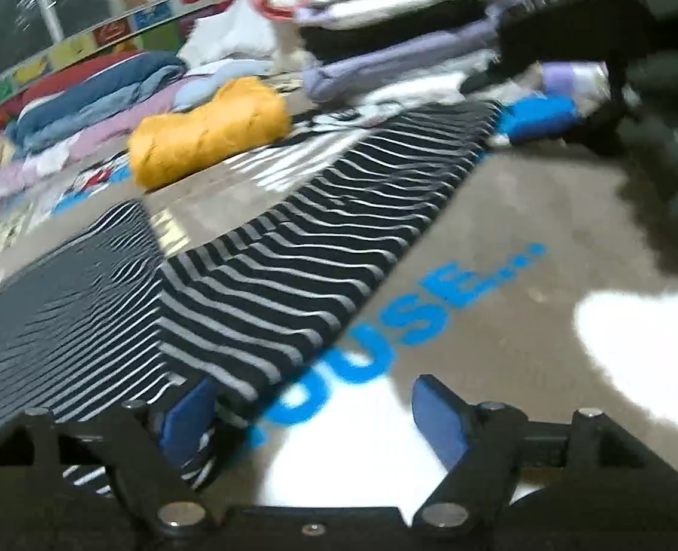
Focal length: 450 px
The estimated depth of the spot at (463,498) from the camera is 0.065 m.
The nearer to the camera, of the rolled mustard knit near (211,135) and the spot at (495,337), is the spot at (495,337).
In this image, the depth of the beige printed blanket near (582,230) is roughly 0.198 m.
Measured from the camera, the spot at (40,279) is 0.339 m away.
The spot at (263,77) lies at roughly 1.038 m from the camera.
